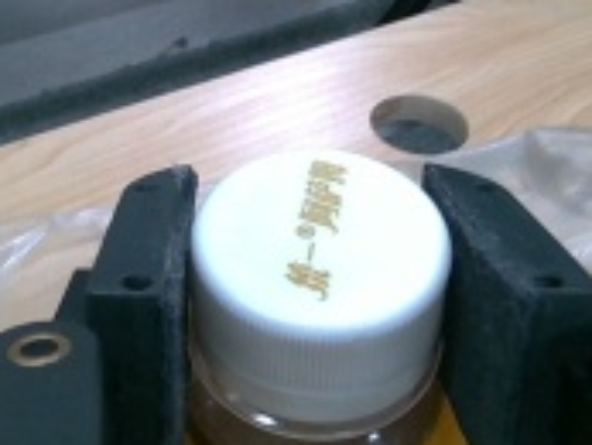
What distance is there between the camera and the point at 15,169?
0.342 meters

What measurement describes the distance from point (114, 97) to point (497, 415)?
1.354 metres

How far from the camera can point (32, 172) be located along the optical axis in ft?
1.116

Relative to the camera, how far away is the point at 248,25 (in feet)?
5.132

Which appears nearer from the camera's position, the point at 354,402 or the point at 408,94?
the point at 354,402

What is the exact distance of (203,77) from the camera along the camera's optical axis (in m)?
1.419

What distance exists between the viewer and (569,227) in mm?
231

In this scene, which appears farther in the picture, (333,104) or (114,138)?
(333,104)

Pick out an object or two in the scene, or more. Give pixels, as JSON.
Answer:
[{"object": "white cap", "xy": [323, 244]}]

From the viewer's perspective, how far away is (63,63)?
1425 millimetres

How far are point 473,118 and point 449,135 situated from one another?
0.068 ft

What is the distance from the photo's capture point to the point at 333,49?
0.431m

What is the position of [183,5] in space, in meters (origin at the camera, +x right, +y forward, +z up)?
(-0.252, 1.608, 0.482)

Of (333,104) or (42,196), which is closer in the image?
(42,196)

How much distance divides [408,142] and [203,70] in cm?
112.5

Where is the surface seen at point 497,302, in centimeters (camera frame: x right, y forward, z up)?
(2.0, 7.7, -0.8)

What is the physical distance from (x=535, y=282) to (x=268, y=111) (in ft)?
1.051

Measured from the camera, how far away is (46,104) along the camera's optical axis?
52.68 inches
